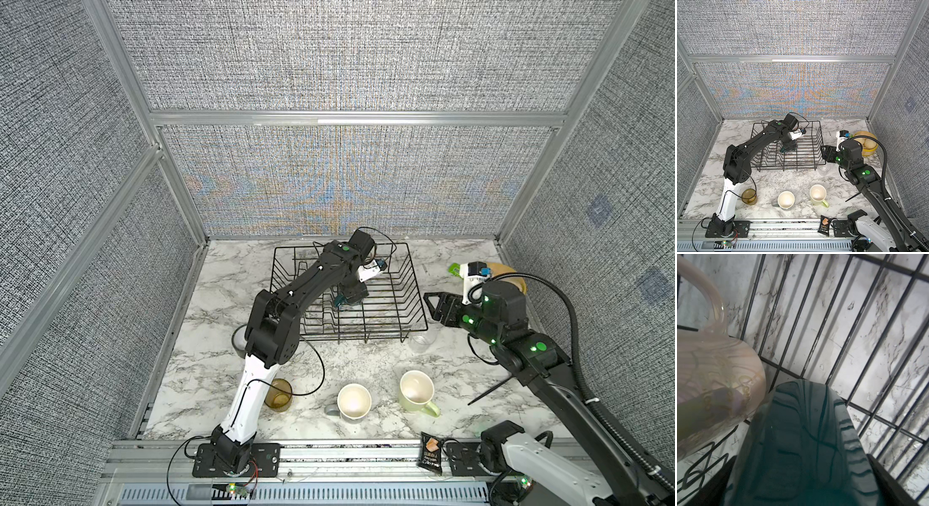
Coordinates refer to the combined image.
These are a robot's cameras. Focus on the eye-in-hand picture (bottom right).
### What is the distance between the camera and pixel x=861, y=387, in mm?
150 millimeters

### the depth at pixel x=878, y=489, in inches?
2.7 inches

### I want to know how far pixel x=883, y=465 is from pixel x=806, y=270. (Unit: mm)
210 millimeters

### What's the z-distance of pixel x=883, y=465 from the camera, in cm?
16.2 centimeters

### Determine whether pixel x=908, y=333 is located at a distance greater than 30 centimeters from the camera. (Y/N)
N

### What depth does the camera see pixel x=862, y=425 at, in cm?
15.8 centimeters

